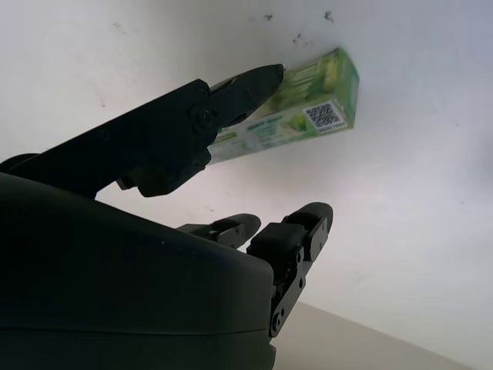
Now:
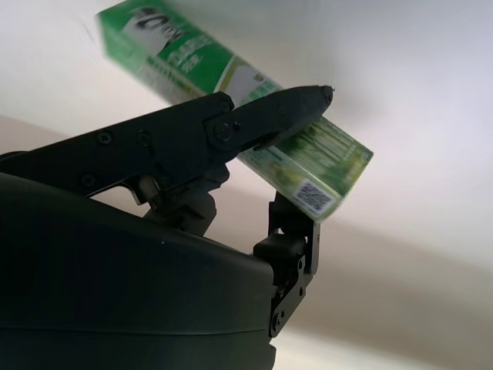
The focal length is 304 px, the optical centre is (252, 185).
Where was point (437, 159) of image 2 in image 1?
[401, 225]
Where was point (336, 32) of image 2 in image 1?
hidden
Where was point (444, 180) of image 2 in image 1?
[411, 249]
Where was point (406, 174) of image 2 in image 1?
[377, 243]
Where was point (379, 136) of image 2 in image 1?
[349, 201]
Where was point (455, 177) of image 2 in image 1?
[420, 245]
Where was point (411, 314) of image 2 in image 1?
out of view
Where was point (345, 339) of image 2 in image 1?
out of view
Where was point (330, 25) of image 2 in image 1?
hidden
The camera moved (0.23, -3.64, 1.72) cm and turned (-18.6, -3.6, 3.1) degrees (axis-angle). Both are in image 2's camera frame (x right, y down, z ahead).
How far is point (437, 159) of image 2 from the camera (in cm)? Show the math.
Same point in image 1: (401, 225)
Lens distortion: small
Corrected for the turn = (401, 225) rotated by (18.6, 3.6, -3.1) degrees = (427, 116)
Parallax in y = 116 - 159 = -43 px
Pixels from centre = 116 - 185 = -69 px
Depth = (focal length × move down - pixels from centre × move ahead) / parallax = (304 × (-3.64) - (-69) × 1.72) / (-43) = (-1106.56 - (-118.68)) / (-43) = -987.88 / (-43) = 23.0 cm
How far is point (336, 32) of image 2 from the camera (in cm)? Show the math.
Same point in image 1: hidden, so can't triangulate
Depth by eye ≈ 16.7 cm
